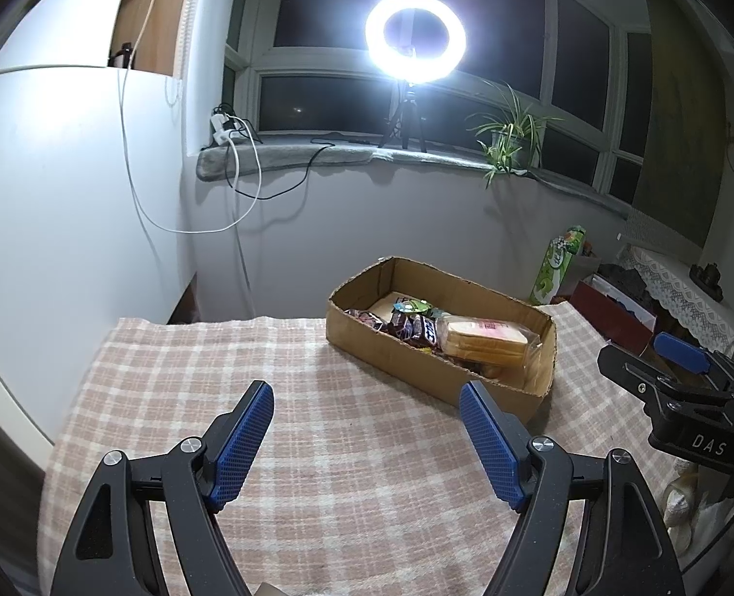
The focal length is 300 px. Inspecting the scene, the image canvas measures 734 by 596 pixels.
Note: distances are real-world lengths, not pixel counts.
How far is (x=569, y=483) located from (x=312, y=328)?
34.9cm

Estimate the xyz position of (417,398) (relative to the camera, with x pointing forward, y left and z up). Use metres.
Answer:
(0.299, -0.053, -0.106)

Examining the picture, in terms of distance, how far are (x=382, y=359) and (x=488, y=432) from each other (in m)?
0.232

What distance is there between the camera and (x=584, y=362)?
0.358 m

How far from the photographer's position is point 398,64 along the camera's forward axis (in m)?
0.576

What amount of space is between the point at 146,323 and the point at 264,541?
0.328 meters

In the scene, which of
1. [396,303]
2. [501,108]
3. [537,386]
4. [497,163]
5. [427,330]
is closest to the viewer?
[537,386]

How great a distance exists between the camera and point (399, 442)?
25.3 centimetres

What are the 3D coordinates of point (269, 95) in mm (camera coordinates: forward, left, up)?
(1107, 451, 947)

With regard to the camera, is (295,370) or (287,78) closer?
(295,370)

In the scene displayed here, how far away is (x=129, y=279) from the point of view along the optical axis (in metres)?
0.384

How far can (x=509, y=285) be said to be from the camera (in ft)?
3.074

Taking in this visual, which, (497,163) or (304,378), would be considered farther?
(497,163)

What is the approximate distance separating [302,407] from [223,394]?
3.37 inches

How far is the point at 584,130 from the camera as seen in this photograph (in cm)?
132.8

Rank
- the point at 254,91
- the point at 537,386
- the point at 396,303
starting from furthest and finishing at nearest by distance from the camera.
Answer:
the point at 254,91, the point at 396,303, the point at 537,386

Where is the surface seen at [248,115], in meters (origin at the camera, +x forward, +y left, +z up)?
(1.093, 0.535, 0.833)

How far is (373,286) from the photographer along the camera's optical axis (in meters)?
0.423

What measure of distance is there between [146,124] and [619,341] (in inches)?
49.86

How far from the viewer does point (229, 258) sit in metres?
0.719

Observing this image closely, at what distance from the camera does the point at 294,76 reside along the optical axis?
1.075m

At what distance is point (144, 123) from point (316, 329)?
1.595 ft
